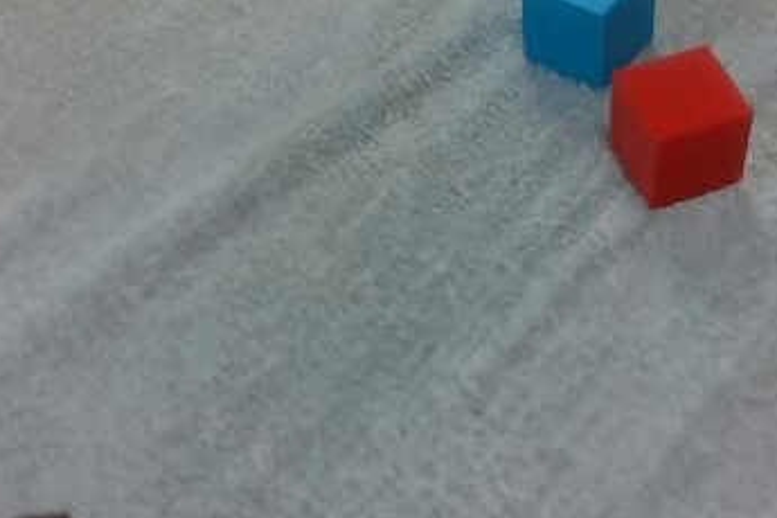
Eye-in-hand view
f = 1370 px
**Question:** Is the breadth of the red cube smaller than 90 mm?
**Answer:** Yes

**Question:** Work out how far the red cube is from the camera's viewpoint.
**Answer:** About 484 mm.

